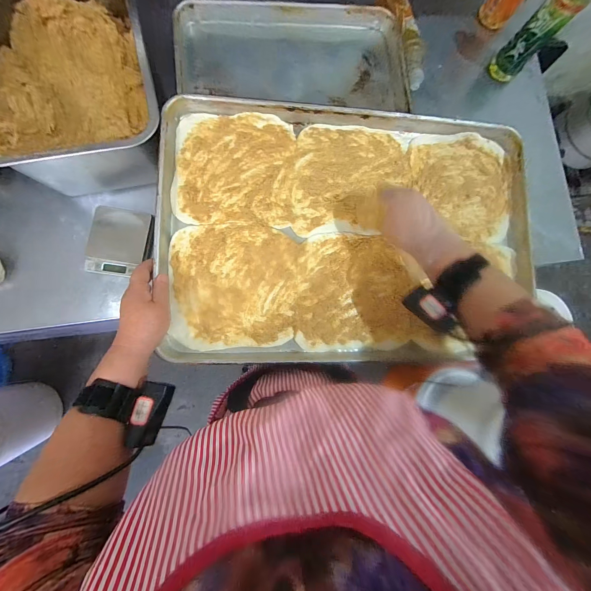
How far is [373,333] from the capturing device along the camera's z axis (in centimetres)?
43.4

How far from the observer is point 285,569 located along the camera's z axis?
15.6 centimetres

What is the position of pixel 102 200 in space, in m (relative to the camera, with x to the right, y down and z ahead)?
(-0.382, -0.188, 0.531)

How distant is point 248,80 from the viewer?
0.490 meters

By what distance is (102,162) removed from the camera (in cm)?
45.8

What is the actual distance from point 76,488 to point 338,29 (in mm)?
800

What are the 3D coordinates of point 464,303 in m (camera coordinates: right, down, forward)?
(0.208, 0.010, 0.329)

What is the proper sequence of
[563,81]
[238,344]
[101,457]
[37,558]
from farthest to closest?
[563,81] > [238,344] > [101,457] > [37,558]

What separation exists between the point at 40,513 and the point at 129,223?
432 millimetres

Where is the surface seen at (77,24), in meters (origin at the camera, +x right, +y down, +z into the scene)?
(-0.370, -0.460, 0.455)

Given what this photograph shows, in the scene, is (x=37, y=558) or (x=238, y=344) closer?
(x=37, y=558)

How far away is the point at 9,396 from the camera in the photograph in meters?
1.176

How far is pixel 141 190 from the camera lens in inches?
20.46

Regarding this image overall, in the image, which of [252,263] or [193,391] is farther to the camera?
[193,391]

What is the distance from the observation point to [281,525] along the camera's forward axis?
17.7cm

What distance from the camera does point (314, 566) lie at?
15.3cm

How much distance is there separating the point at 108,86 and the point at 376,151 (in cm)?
49.1

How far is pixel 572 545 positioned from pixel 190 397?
51.90 inches

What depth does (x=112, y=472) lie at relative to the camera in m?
0.288

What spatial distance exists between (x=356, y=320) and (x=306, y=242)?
149 mm

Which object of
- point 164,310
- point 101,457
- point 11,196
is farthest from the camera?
point 11,196

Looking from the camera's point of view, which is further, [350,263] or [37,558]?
[350,263]

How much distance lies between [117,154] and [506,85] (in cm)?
89.6
